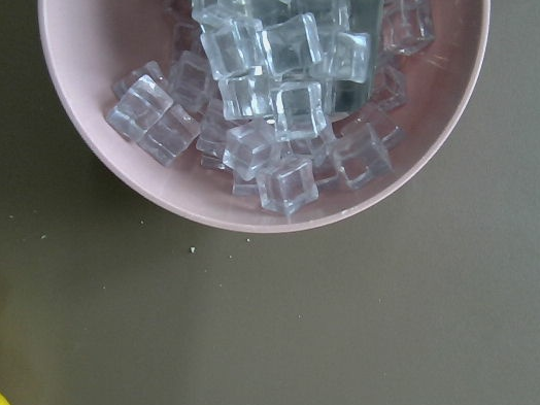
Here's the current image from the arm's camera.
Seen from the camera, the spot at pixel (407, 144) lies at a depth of 9.4 inches.
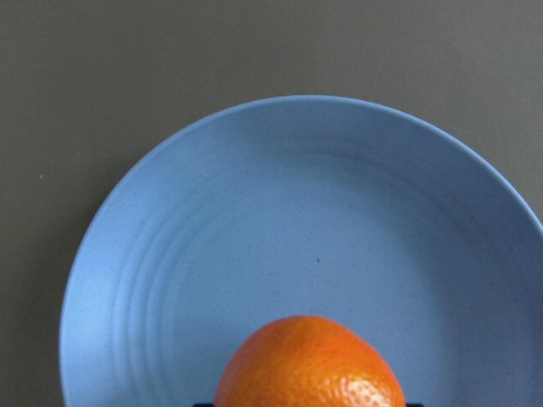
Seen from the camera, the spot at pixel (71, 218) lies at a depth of 8.7 inches.
